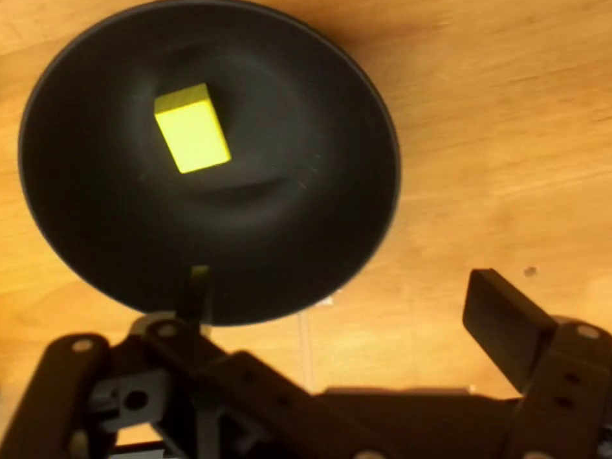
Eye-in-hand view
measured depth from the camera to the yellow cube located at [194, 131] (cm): 23.9
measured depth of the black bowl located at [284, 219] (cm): 29.0
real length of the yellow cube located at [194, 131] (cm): 4.2
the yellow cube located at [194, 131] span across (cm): 2.9
